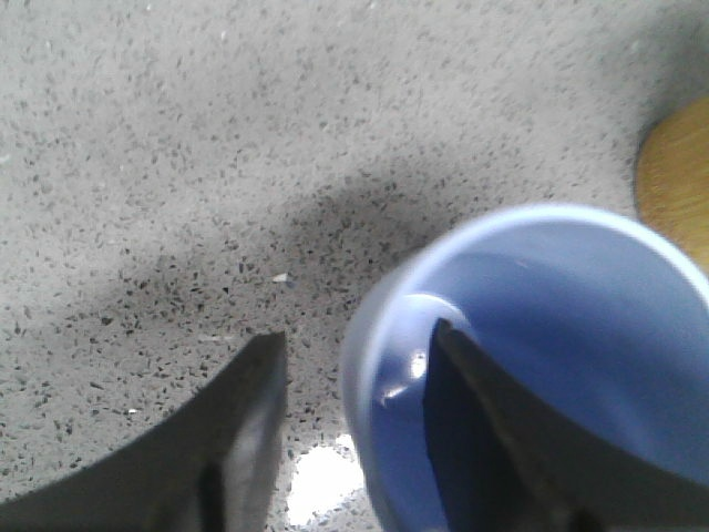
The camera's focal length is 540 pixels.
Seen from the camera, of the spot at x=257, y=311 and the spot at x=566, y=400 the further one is the spot at x=257, y=311.
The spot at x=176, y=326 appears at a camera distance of 7.6 inches.
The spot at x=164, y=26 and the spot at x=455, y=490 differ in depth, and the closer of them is the spot at x=455, y=490.
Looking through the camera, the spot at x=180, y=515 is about 2.4 inches away.
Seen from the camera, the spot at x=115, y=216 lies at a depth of 7.7 inches.
